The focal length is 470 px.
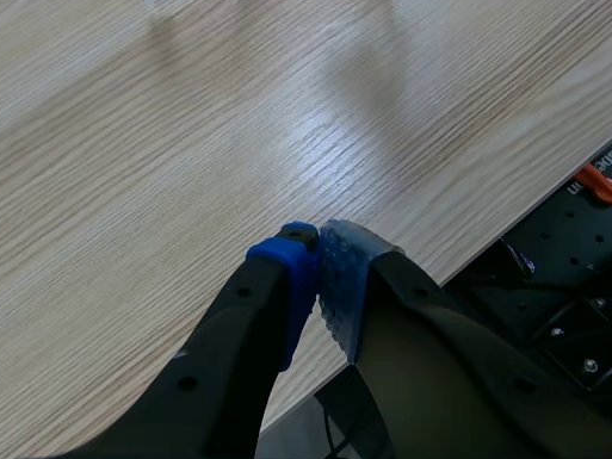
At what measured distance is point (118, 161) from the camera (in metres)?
0.223

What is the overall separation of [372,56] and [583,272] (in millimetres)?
278

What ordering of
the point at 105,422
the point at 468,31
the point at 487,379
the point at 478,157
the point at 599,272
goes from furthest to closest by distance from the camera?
1. the point at 599,272
2. the point at 468,31
3. the point at 478,157
4. the point at 105,422
5. the point at 487,379

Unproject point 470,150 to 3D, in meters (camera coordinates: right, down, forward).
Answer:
(0.070, -0.034, 0.203)

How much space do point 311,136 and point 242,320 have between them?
15.0 centimetres

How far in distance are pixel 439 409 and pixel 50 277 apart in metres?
0.191

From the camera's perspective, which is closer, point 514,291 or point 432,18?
point 432,18

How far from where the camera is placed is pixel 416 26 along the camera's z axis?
0.757ft

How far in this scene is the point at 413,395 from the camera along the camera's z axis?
7.6 centimetres

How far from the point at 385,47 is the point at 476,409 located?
200 millimetres

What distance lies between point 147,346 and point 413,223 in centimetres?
12.0

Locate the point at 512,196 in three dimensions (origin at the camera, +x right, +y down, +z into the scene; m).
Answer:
(0.084, -0.014, 0.194)

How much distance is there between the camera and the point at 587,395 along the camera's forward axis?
0.352 meters

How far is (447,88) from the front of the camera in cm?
21.6

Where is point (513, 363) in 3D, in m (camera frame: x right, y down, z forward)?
(0.029, 0.019, 0.067)

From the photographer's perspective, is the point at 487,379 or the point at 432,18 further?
the point at 432,18

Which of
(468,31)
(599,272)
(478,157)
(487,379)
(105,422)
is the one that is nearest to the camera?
(487,379)

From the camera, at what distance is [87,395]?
0.603 ft

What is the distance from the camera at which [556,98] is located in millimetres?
208

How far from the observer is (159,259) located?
0.663 ft

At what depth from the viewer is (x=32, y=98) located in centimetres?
24.5

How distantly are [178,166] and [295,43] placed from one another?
0.087 metres

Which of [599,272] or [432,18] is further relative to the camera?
[599,272]
